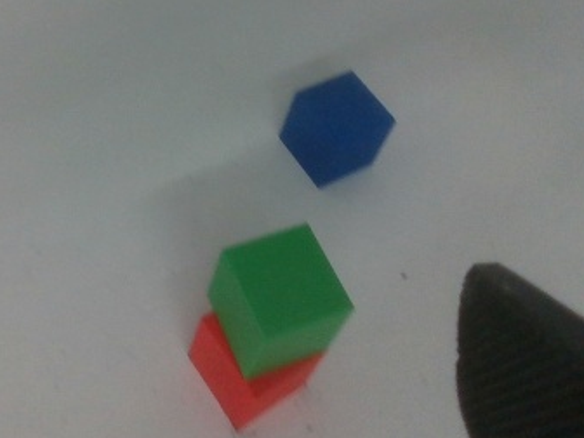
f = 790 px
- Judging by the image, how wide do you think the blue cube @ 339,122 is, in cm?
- 7.1 cm
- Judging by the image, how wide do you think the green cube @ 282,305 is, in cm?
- 6.5 cm
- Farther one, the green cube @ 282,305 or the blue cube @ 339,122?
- That's the blue cube.
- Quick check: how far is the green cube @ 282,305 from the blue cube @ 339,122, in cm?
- That's roughly 18.5 cm.
